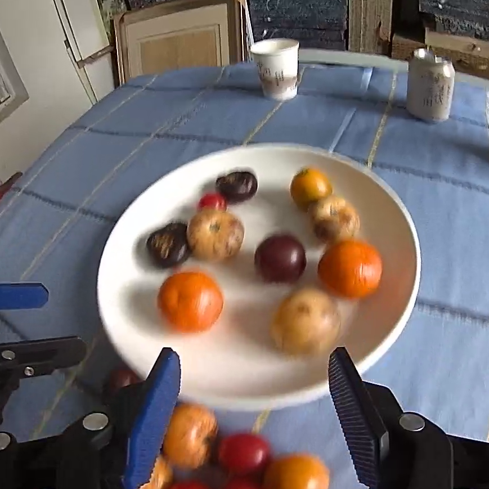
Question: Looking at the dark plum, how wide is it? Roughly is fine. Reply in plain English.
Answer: It's about 39 millimeters across.

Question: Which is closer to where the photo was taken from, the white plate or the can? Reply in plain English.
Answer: Closer: the white plate

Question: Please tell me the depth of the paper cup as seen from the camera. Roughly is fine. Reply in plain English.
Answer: The camera is 437 millimeters from the paper cup.

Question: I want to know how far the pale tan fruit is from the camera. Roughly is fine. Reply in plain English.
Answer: Roughly 274 millimeters.

